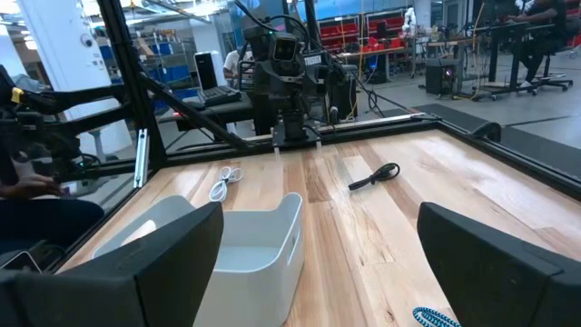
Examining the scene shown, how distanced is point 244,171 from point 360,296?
43.4cm

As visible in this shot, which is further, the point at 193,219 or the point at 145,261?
the point at 193,219

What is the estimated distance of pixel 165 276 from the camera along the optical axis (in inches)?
2.61

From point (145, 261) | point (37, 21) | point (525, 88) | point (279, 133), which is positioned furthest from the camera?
point (525, 88)

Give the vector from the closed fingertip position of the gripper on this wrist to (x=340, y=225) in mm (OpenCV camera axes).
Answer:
(56, 69, 312)

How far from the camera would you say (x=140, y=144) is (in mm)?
691

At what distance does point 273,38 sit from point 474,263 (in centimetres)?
57.0

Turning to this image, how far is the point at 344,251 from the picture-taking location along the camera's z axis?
36.8 cm

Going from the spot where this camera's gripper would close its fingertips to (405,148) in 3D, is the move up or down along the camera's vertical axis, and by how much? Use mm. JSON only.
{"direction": "up", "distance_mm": 55}

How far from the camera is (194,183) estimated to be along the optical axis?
65.7 cm

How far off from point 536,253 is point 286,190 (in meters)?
0.490

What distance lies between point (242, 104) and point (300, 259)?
1011 millimetres

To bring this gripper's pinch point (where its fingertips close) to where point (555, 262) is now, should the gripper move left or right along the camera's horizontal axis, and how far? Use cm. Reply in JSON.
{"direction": "right", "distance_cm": 4.7}

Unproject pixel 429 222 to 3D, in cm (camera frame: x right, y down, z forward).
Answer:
(4.6, 2.0, 9.8)

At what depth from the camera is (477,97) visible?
4591 mm

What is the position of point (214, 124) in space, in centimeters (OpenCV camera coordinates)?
(-20.6, -10.3, 75.7)

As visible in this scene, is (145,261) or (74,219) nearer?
(145,261)

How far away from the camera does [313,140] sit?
76.0 centimetres

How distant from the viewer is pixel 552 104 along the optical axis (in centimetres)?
377.9

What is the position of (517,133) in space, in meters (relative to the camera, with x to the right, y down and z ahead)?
(2.406, -0.330, 3.117)

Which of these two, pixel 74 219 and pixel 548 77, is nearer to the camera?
pixel 74 219

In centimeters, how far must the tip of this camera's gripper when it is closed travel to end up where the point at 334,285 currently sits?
24.0

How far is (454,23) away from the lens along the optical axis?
4640 mm

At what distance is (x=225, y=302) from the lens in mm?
251

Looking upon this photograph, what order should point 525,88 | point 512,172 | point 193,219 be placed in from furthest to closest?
point 525,88, point 512,172, point 193,219

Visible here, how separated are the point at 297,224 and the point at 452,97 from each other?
17.468ft

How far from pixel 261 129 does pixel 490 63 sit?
5057 millimetres
